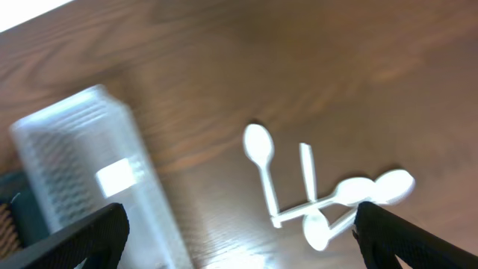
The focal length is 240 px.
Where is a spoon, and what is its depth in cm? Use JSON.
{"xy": [258, 142], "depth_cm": 39.4}
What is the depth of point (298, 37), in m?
0.405
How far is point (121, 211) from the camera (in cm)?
9.3
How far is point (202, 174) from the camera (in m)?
0.397
